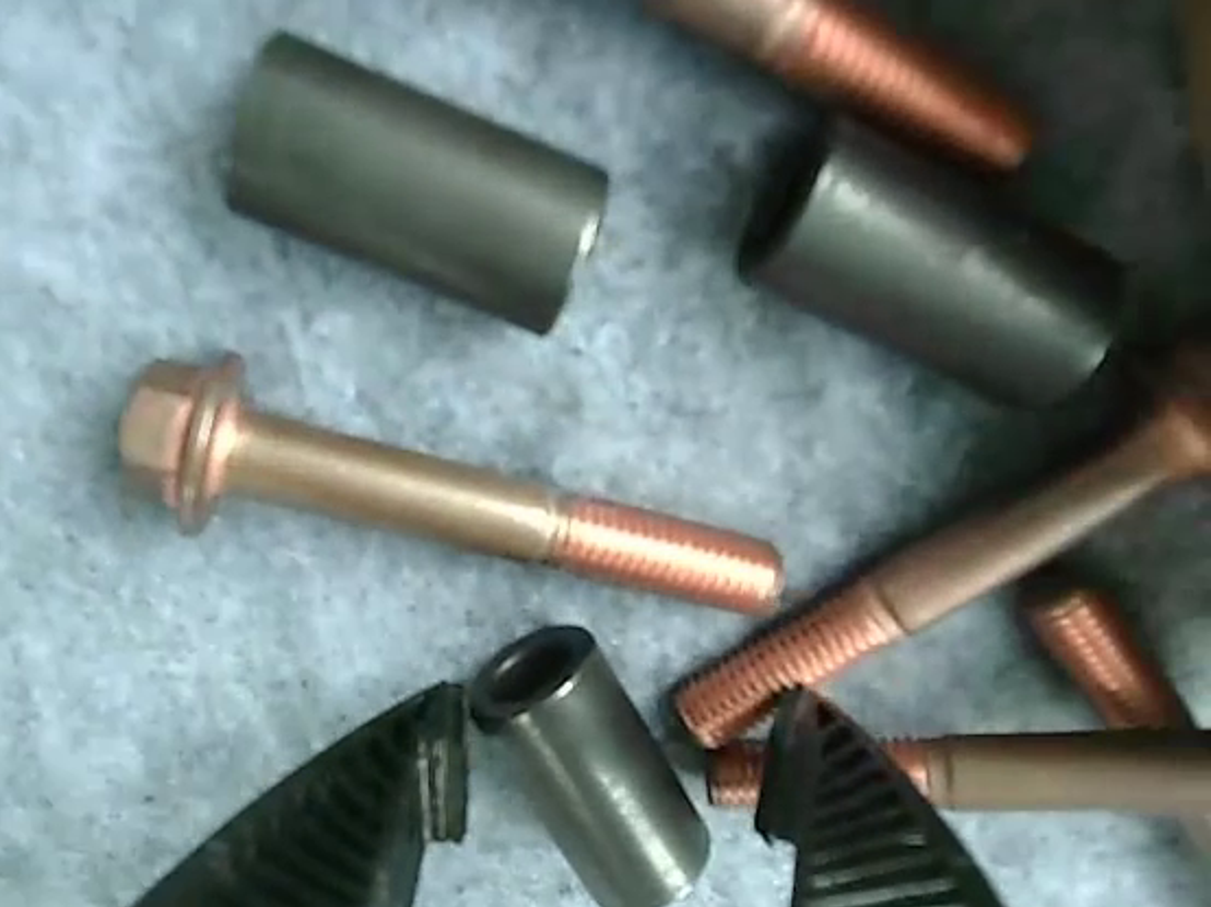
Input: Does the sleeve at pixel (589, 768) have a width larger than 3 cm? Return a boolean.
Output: false
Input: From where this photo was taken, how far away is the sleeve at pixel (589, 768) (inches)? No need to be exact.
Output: 4 in
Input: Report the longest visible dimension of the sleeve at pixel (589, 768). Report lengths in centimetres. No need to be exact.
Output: 4 cm
